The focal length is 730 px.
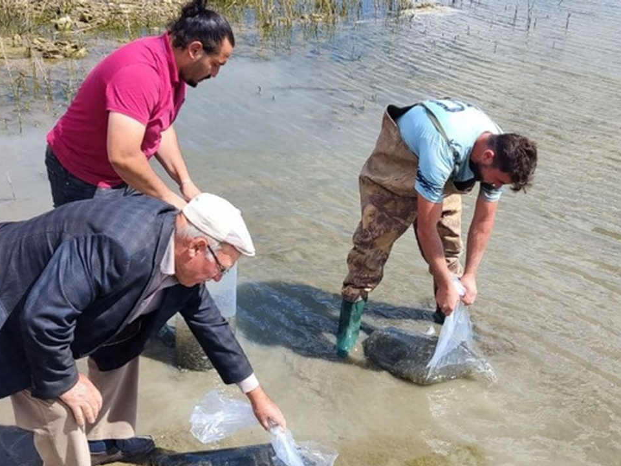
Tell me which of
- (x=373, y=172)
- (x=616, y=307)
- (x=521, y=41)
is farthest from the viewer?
(x=521, y=41)

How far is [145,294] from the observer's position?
7.60 feet

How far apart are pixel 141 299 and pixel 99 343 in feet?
0.92

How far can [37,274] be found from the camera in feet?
7.21

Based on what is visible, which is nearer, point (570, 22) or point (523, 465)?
point (523, 465)

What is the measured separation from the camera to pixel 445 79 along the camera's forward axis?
32.0ft

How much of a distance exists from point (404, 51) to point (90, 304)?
9.77 m

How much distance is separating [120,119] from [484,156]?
161cm

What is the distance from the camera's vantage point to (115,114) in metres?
3.03

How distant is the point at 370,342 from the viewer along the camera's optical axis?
416 cm

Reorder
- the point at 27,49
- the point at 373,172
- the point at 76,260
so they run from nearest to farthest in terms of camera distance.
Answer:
the point at 76,260 < the point at 373,172 < the point at 27,49

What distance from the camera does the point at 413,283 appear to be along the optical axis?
4995mm

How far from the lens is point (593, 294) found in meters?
4.91

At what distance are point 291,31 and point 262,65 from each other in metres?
2.14

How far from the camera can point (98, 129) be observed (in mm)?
3273

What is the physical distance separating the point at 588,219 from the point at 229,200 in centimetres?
296

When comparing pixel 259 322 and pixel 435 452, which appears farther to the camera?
pixel 259 322

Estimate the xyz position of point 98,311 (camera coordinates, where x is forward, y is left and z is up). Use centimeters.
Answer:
(232, 67, -25)

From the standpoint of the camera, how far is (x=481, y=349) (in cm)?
431

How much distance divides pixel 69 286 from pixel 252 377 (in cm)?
87

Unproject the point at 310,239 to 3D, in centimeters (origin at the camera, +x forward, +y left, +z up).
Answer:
(548, 0, -5)

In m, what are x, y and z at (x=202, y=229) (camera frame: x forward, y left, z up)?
(2.18, 0.32, 0.01)

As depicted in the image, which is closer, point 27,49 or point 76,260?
point 76,260
